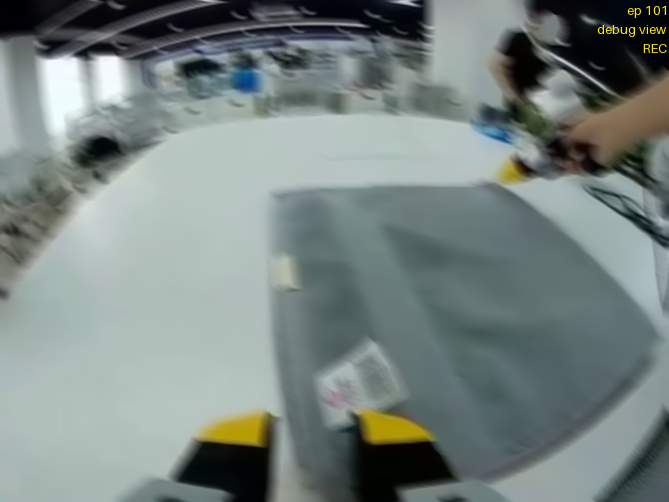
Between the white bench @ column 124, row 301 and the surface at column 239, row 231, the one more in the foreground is the white bench @ column 124, row 301.
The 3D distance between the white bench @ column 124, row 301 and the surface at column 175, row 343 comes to 3.2in.
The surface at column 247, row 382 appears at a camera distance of 6.3in.
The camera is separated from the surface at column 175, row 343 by 7.1in.
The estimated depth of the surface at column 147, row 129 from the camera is 86.6in.
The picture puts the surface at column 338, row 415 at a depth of 5.4in.
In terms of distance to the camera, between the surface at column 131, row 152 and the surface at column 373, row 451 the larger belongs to the surface at column 131, row 152.
